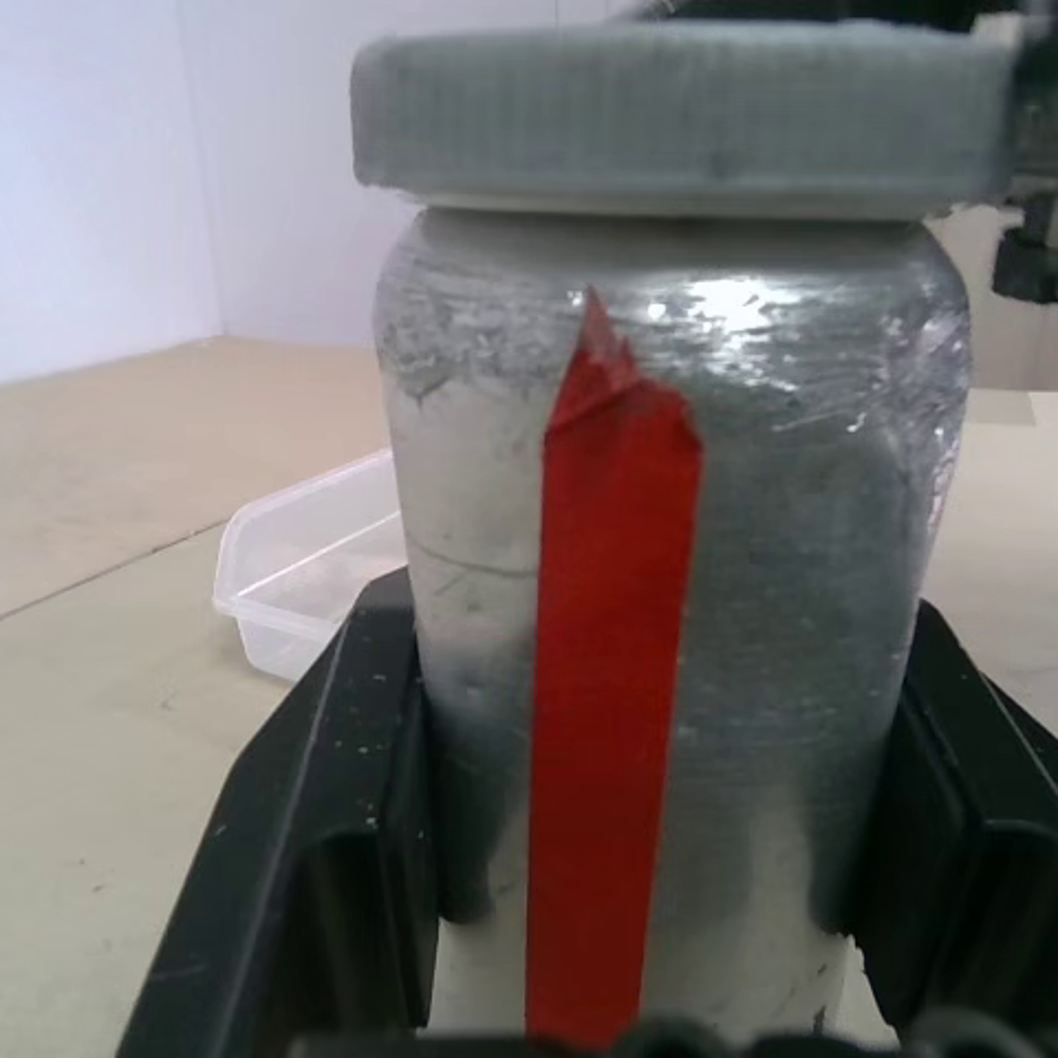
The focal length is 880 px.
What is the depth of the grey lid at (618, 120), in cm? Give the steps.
True size ≈ 4.2 cm
Opposite edges: (353, 120), (1006, 120)
Size in pixels = 1006 - 353 = 653 px
Distance from the camera = focal length × true size / size in pixels = 880 × 4.2 / 653 = 5.7 cm
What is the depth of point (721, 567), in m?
0.057
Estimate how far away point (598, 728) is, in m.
0.061
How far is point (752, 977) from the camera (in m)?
0.071
